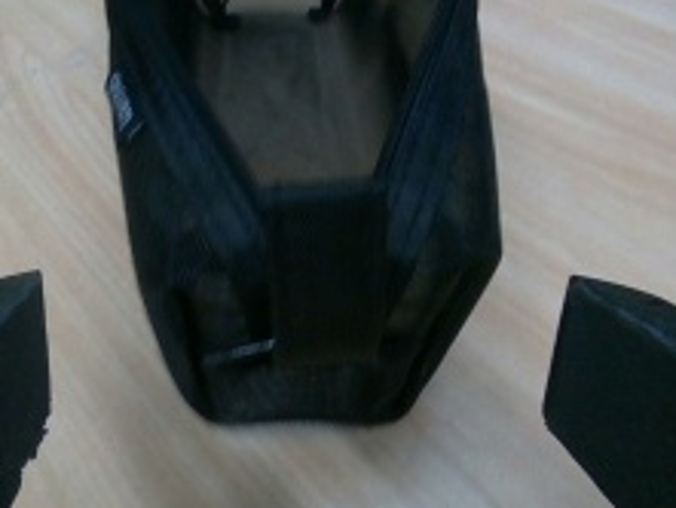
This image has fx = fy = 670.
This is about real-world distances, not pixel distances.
### dist the point at (301, 169) to the point at (570, 433)?
14.4 cm.

### What's the camera depth reading for the point at (570, 433)?
9.7 cm.

### Along the viewing direction, how far away is the point at (561, 74)?
28.0 cm.

### Quick one: depth of the point at (417, 114)?
13.7 cm.

### What's the distance from my viewpoint to the point at (353, 319)?
11.0 cm.

### distance camera the point at (301, 169)
22.3 cm.

